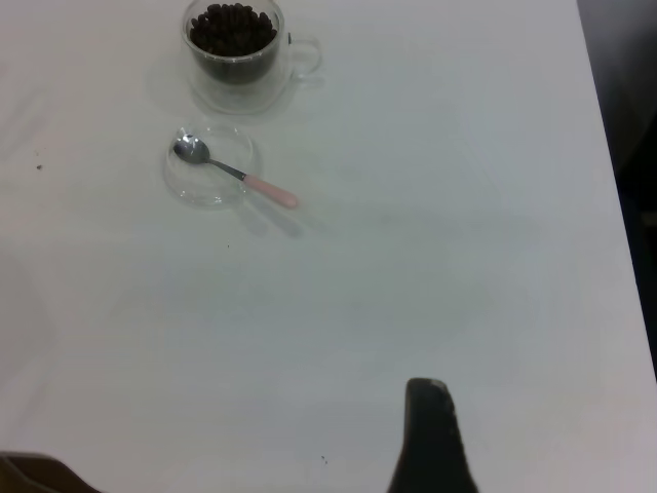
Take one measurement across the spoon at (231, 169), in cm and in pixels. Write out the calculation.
True span: about 12.6 cm
Endpoints: (175, 141), (296, 202)
Span in pixels = sqrt((296 - 175)^2 + (202 - 141)^2) = 136 px
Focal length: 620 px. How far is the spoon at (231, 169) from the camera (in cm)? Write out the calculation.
Depth = focal length * true span / span in pixels = 620 * 12.6 / 136 = 57.4 cm
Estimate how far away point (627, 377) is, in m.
0.48
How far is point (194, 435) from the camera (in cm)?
44.9
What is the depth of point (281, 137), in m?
0.58
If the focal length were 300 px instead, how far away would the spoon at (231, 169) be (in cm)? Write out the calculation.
Depth = focal length * true span / span in pixels = 300 * 12.6 / 136 = 27.8 cm
